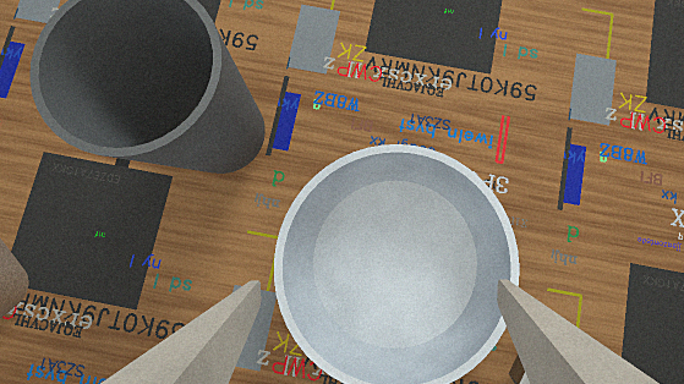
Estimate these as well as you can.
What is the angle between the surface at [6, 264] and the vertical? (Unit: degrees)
0
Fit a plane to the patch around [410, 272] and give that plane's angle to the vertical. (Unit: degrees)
90
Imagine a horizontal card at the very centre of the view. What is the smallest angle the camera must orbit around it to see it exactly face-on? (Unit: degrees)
8
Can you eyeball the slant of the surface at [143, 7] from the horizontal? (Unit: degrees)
84
